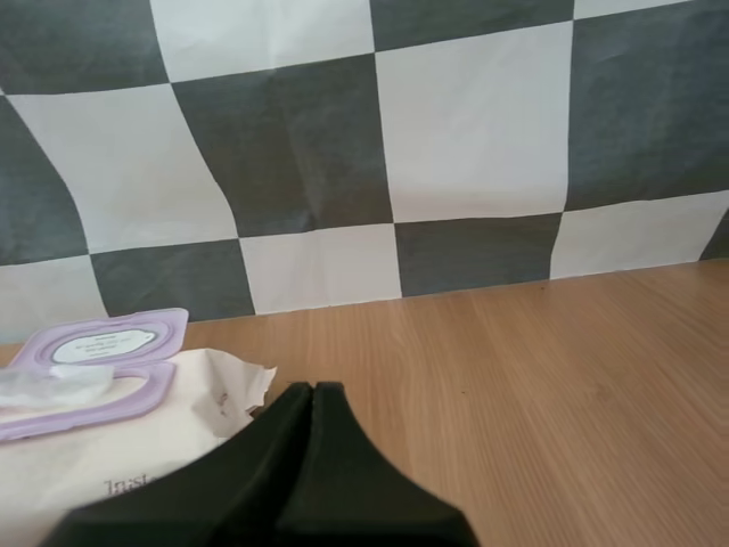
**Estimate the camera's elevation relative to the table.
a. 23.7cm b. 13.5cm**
a

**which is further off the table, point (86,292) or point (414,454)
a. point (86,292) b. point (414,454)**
a

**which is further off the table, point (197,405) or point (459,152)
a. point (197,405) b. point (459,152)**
b

